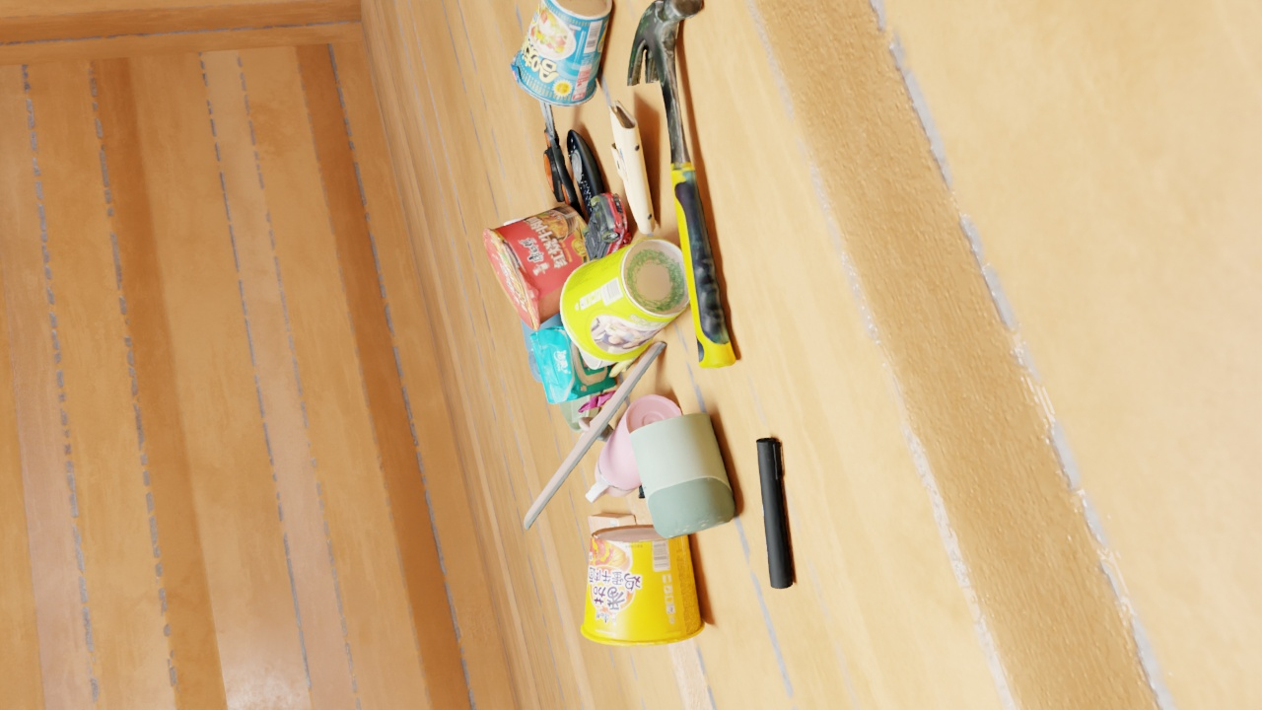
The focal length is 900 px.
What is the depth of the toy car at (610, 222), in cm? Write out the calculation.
Edges: (603, 193), (603, 257)
True size parallel to the image plane ≈ 7.2 cm
Size in pixels = 257 - 193 = 64 px
Distance from the camera = focal length · true size / size in pixels = 900 · 7.2 / 64 = 101.2 cm
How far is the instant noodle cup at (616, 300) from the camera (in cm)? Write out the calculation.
Edges: (559, 299), (689, 299)
True size parallel to the image plane ≈ 12.8 cm
Size in pixels = 689 - 559 = 130 px
Distance from the camera = focal length · true size / size in pixels = 900 · 12.8 / 130 = 88.6 cm
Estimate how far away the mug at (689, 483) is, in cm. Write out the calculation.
Edges: (665, 419), (699, 531)
True size parallel to the image plane ≈ 11.5 cm
Size in pixels = √((699 - 665)² + (531 - 419)²) = 117 px
Distance from the camera = focal length · true size / size in pixels = 900 · 11.5 / 117 = 88.5 cm
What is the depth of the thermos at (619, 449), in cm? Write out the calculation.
Edges: (656, 394), (594, 501)
True size parallel to the image plane ≈ 14.1 cm
Size in pixels = √((656 - 594)² + (501 - 394)²) = 124 px
Distance from the camera = focal length · true size / size in pixels = 900 · 14.1 / 124 = 102.3 cm
